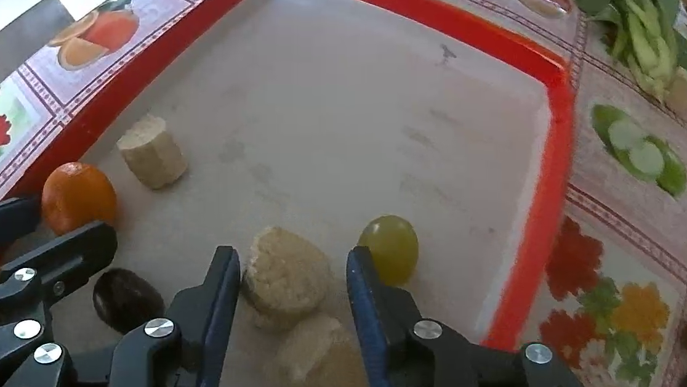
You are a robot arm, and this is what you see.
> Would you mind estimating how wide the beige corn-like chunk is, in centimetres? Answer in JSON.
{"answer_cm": 2.6}
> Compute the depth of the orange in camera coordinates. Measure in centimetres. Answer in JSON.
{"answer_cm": 13.8}
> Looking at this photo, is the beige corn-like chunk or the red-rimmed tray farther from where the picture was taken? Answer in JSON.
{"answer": "red-rimmed tray"}
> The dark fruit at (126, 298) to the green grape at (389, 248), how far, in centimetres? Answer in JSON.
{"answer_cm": 9.5}
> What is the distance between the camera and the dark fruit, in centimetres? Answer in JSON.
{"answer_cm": 12.1}
